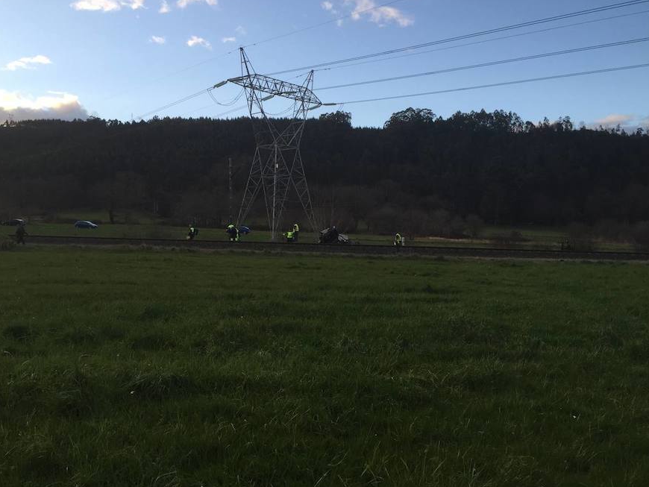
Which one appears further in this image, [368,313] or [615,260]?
[615,260]

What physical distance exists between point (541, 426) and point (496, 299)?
24.7ft

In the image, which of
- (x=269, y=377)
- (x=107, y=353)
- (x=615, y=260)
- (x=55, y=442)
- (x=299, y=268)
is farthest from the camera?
(x=615, y=260)

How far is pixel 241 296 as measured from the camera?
11.2 meters

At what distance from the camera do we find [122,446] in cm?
357

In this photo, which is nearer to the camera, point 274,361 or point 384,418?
point 384,418

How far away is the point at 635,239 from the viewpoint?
50452mm

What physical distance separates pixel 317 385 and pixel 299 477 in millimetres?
1571

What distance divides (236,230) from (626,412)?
33.5 metres

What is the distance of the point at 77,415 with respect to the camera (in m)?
4.11

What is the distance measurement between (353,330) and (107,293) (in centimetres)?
648

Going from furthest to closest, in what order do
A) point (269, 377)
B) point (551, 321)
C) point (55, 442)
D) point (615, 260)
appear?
1. point (615, 260)
2. point (551, 321)
3. point (269, 377)
4. point (55, 442)

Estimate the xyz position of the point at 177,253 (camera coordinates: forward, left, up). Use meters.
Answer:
(24.69, 7.61, -0.55)

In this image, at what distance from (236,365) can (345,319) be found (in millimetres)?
3317

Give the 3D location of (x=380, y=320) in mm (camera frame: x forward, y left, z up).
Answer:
(8277, -963, -1335)

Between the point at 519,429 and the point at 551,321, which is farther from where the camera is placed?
the point at 551,321

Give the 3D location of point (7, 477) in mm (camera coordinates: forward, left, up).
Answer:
(3160, 2119, -1564)

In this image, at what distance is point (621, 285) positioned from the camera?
51.7 ft

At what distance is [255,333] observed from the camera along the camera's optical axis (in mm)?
7081

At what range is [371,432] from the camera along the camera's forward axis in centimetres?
396

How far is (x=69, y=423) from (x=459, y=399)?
3561mm

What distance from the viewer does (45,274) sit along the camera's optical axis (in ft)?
47.3

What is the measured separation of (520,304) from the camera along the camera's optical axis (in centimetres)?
1057
